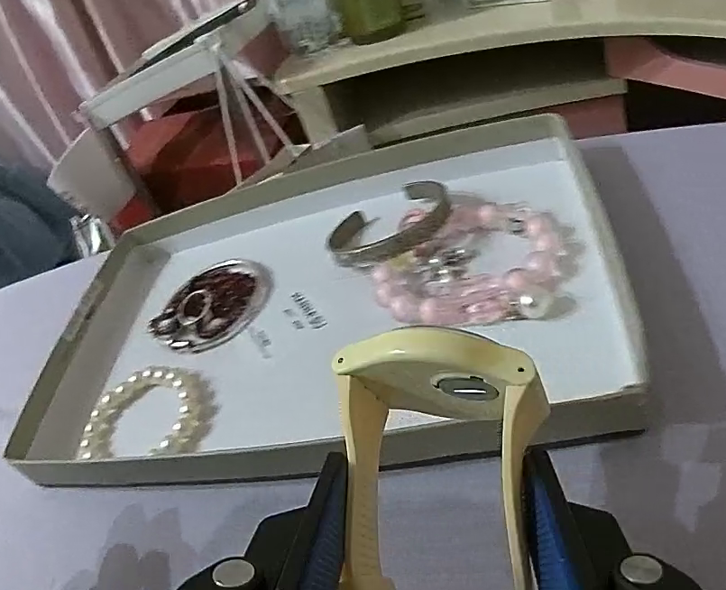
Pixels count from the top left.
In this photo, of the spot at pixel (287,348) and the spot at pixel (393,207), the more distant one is the spot at pixel (393,207).
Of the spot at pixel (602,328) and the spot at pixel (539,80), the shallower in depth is the spot at pixel (602,328).
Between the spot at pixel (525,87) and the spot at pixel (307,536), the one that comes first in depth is the spot at pixel (307,536).
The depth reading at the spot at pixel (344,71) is 23 in.
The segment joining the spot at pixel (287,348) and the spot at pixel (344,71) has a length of 17 in.
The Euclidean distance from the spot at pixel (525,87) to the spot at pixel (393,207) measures 16 in.
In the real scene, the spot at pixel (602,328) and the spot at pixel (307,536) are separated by 6 in, point to point.
